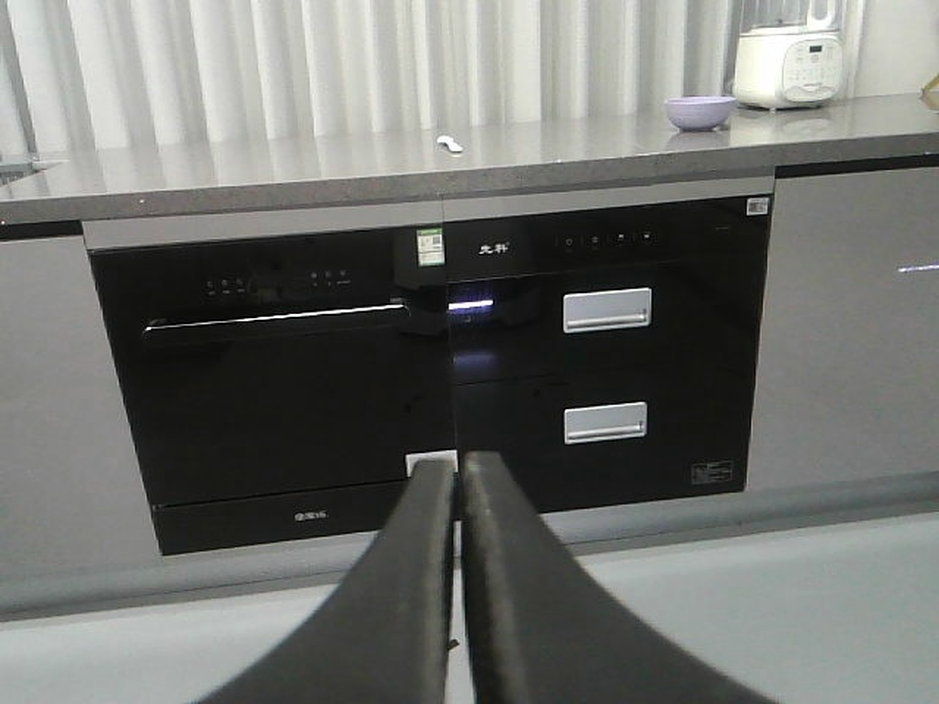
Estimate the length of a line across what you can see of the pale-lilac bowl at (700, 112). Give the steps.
True size ≈ 11.6 cm
Edge pixels: (666, 112), (729, 112)
Size in pixels = 729 - 666 = 63 px
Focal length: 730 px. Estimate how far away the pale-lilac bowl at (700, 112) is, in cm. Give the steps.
Distance from the camera = focal length * true size / size in pixels = 730 * 11.6 / 63 = 134.4 cm
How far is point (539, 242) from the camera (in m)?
1.26
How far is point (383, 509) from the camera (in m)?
1.41
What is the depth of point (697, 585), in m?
1.42
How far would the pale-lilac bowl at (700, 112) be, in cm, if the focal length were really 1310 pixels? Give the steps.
Distance from the camera = focal length * true size / size in pixels = 1310 * 11.6 / 63 = 241.2 cm
